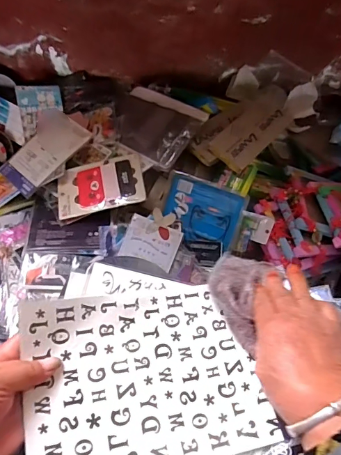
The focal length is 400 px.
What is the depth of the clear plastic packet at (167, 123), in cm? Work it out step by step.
Opposite edges: (117, 100), (186, 147)
Physical size: about 18.0 cm
Size in the image = sqrt((186 - 117)^2 + (147 - 100)^2) = 83 px
Depth = focal length * physical size / size in the image = 400 * 18.0 / 83 = 86.7 cm
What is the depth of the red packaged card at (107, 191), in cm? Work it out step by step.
Opposite edges: (57, 198), (143, 176)
Physical size: about 18.2 cm
Size in the image = sqrt((143 - 57)^2 + (198 - 176)^2) = 89 px
Depth = focal length * physical size / size in the image = 400 * 18.2 / 89 = 81.8 cm
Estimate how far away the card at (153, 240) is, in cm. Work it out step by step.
Opposite edges: (125, 233), (176, 253)
Physical size: about 10.7 cm
Size in the image = sqrt((176 - 125)^2 + (253 - 233)^2) = 55 px
Depth = focal length * physical size / size in the image = 400 * 10.7 / 55 = 77.8 cm
